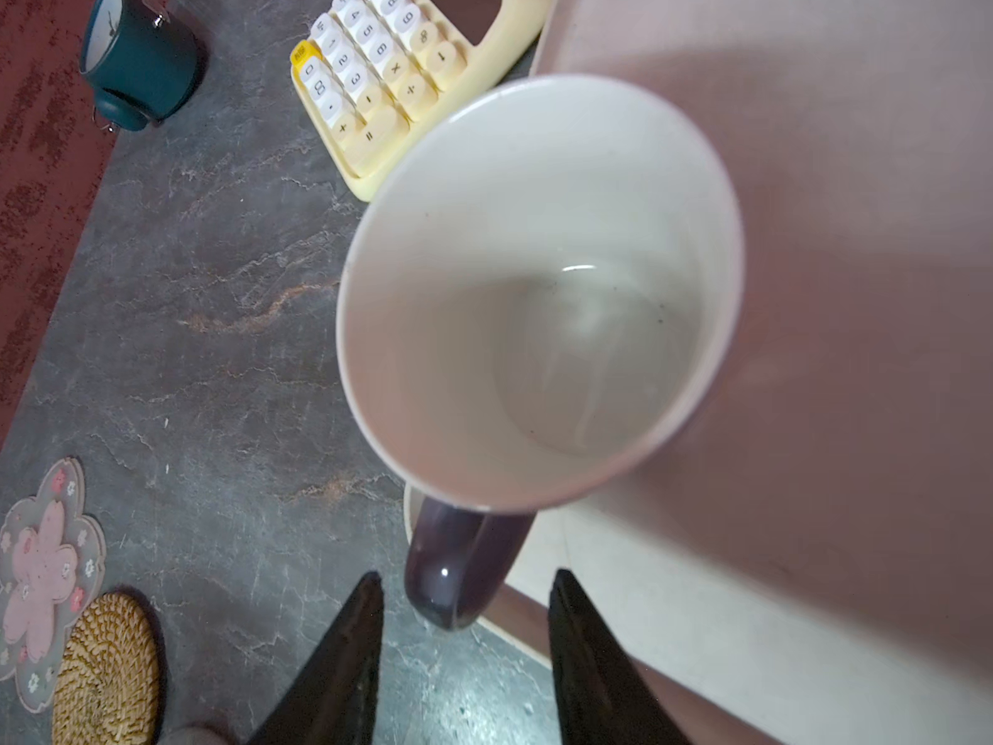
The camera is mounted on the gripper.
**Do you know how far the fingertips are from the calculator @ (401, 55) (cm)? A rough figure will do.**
about 23 cm

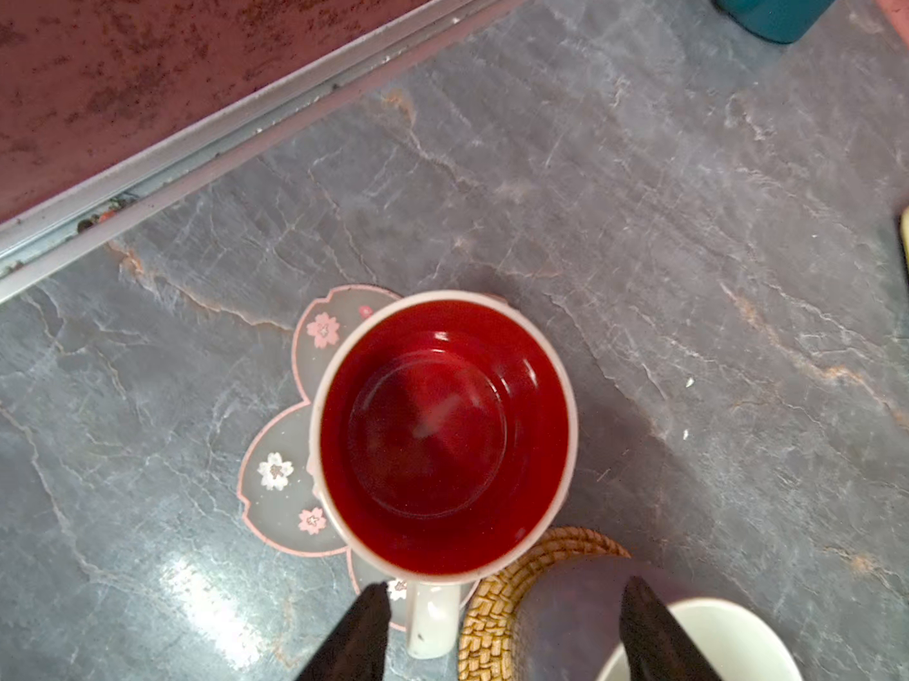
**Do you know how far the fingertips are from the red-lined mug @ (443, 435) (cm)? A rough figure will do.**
about 12 cm

